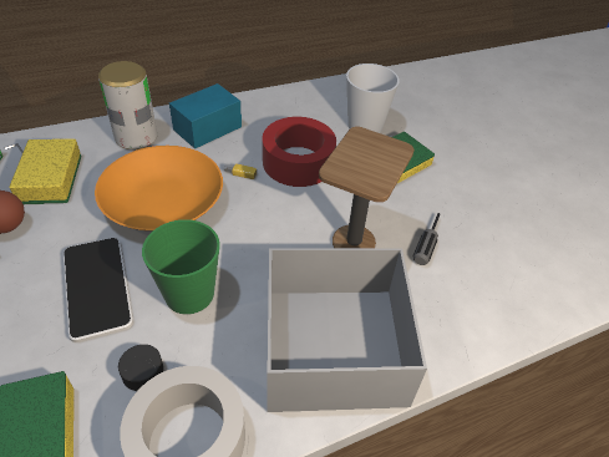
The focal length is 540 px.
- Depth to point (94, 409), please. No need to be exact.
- 0.58 m
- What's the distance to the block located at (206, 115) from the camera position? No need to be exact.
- 0.84 m
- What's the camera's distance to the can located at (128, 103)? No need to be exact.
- 0.80 m
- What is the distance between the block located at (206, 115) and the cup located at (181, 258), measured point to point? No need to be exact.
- 0.27 m
